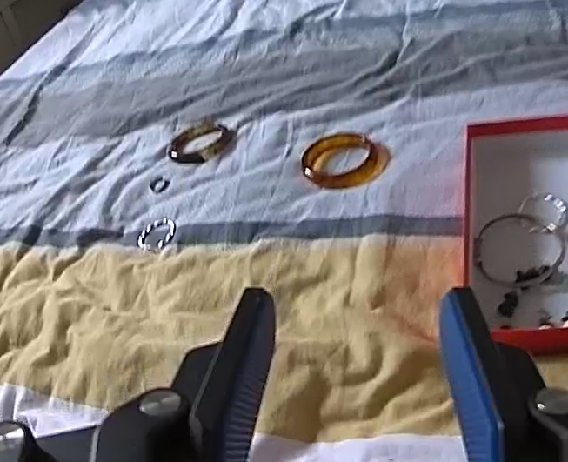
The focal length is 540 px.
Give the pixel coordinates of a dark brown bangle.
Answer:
[198, 142]

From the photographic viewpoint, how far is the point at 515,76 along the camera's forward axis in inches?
20.56

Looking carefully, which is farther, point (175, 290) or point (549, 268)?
point (175, 290)

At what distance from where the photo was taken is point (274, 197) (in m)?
0.495

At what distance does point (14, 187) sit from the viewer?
66.0 cm

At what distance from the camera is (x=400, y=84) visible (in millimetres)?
577

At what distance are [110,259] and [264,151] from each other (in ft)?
0.638

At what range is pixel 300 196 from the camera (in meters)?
0.488

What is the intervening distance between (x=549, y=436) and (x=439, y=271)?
1.053 feet

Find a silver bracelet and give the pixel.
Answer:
(157,235)

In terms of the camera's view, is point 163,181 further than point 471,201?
Yes

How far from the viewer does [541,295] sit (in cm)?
34.1

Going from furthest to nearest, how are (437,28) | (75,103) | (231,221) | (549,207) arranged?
(75,103) → (437,28) → (231,221) → (549,207)

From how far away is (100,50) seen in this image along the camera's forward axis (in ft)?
3.198

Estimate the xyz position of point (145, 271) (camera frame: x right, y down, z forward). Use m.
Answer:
(-0.125, 0.038, 0.472)

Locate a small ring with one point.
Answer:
(162, 185)

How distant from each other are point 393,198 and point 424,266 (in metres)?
0.082

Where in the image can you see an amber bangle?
[346,161]

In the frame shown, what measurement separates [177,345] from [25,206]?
0.344 metres

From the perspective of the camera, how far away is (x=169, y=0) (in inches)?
44.09

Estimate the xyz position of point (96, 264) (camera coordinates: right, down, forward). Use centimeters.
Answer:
(-18.4, 3.6, 50.2)
